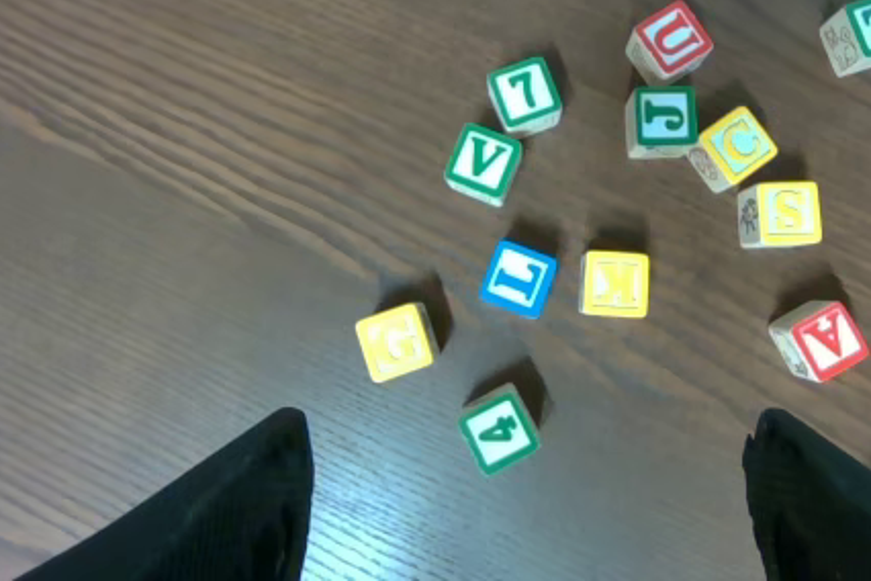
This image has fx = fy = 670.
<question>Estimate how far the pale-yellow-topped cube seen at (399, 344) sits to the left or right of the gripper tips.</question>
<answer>About 5.8 cm to the left.</answer>
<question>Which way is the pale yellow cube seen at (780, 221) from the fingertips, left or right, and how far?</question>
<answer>12.4 cm to the right or so.</answer>
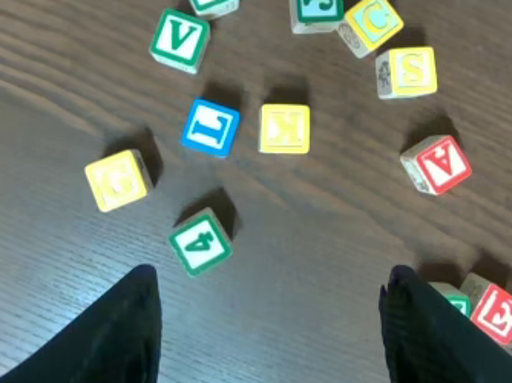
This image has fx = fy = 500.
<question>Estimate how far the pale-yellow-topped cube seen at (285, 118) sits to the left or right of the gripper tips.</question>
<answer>About 1.2 cm to the right.</answer>
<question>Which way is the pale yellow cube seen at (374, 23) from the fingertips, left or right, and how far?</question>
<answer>6.9 cm to the right or so.</answer>
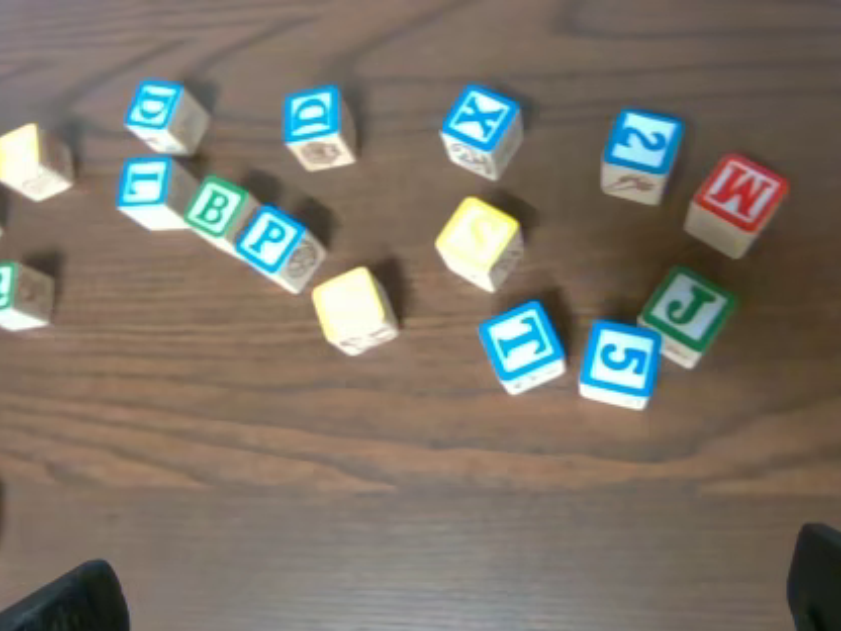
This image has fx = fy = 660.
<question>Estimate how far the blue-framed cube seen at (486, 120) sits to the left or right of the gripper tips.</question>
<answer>About 2.3 cm to the right.</answer>
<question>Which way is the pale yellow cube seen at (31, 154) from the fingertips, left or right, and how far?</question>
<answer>24.4 cm to the left or so.</answer>
